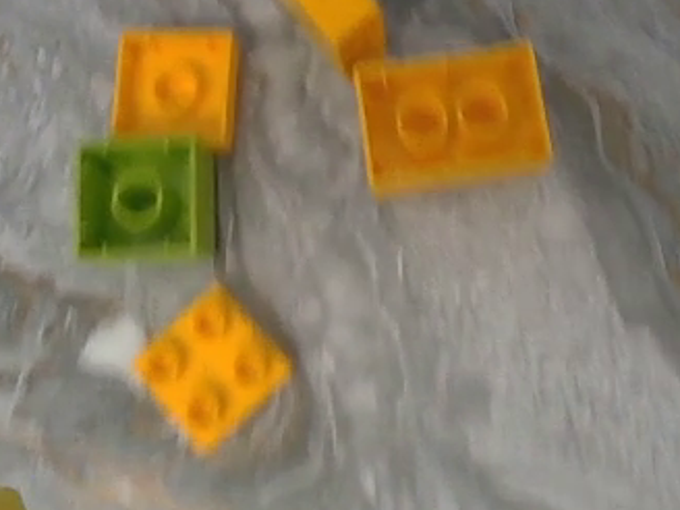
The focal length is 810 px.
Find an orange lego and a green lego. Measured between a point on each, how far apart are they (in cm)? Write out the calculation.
Orange lego: at (446, 121), depth ~ 21.2 cm
Green lego: at (148, 204), depth ~ 21.4 cm
Offset across the image ~ 8.2 cm
Depth offset = 21.4 - 21.2 = 0.2 cm
Distance = sqrt(offset across the image**2 + depth offset**2) = sqrt(8.2**2 + 0.2**2) = 8.2 cm
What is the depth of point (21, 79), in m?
0.238
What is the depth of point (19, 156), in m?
0.234
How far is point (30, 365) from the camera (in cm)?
22.4
